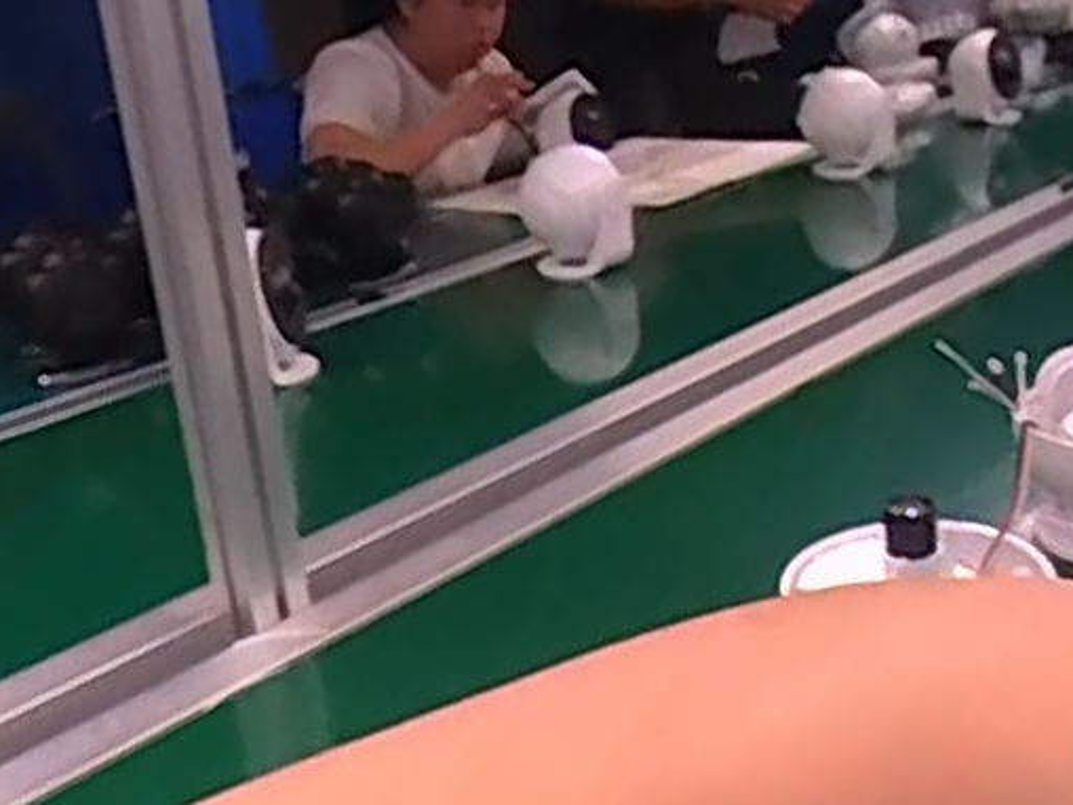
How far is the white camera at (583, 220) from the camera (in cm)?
148.2
